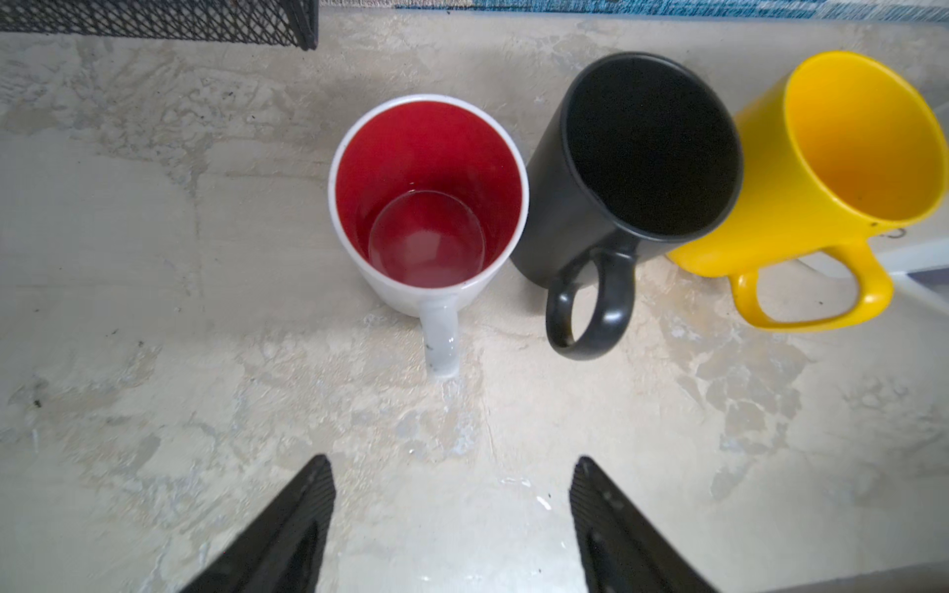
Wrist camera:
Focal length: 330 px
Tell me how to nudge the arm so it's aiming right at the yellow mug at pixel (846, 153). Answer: right: 21.1 cm; up: 6.7 cm
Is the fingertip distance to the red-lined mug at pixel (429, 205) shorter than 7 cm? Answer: no
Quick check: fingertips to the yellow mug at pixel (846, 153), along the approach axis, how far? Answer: about 12.4 cm
